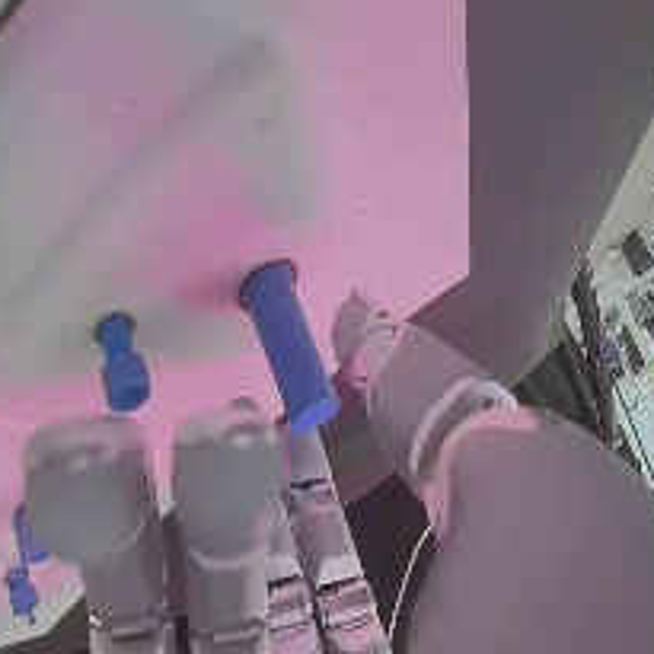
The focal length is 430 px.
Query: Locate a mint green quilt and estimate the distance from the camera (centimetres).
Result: not found
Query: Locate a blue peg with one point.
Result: (285, 339)
